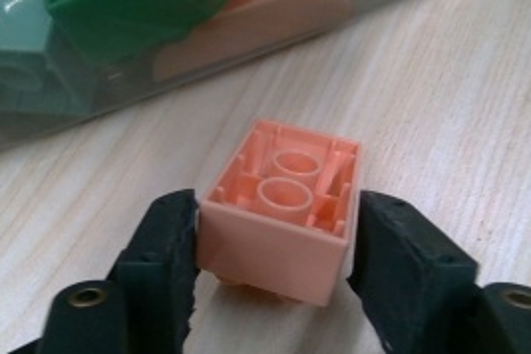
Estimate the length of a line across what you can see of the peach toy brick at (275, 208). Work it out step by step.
True size: about 3.0 cm
Edges: (207, 191), (352, 227)
Size in pixels = sqrt((352 - 207)^2 + (227 - 191)^2) = 149 px
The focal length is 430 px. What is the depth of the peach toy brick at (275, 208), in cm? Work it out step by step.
Distance = focal length * true size / size in pixels = 430 * 3.0 / 149 = 8.7 cm
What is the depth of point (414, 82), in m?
0.138
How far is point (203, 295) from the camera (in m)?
0.120
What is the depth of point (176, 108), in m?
0.141
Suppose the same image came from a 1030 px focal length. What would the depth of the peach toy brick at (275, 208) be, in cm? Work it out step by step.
Distance = focal length * true size / size in pixels = 1030 * 3.0 / 149 = 20.7 cm
